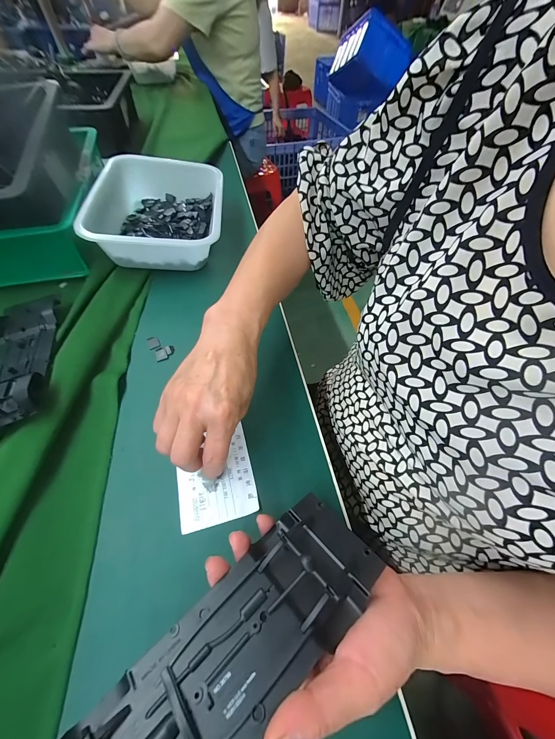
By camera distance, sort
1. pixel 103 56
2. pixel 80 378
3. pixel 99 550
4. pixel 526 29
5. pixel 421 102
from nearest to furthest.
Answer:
pixel 526 29 → pixel 421 102 → pixel 99 550 → pixel 80 378 → pixel 103 56

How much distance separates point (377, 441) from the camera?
27.5 centimetres

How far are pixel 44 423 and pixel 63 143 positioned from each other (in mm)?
431

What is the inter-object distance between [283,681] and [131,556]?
14.9 cm

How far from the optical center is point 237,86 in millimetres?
1002

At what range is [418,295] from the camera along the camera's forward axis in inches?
7.66

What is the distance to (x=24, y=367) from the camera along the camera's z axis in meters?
0.301

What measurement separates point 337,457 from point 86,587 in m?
0.277

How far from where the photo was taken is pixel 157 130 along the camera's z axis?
0.716m

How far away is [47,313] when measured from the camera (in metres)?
0.332

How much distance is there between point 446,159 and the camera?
0.635 feet

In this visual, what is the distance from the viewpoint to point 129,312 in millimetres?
377

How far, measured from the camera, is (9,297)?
14.99 inches

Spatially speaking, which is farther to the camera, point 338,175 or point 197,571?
point 338,175

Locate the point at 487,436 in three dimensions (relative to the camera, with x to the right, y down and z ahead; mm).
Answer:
(123, 39, 164)

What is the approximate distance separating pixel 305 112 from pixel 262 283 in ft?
7.799

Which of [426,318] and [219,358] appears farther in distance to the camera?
[219,358]

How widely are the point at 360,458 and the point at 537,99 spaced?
0.287 meters

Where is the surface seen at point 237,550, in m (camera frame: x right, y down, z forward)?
(-0.028, 0.125, 0.193)

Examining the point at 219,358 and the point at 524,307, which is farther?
the point at 219,358

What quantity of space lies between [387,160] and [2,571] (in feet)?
1.470

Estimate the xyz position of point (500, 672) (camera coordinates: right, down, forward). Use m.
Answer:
(0.141, 0.192, 0.176)

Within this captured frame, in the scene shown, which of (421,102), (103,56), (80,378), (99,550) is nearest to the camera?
(421,102)
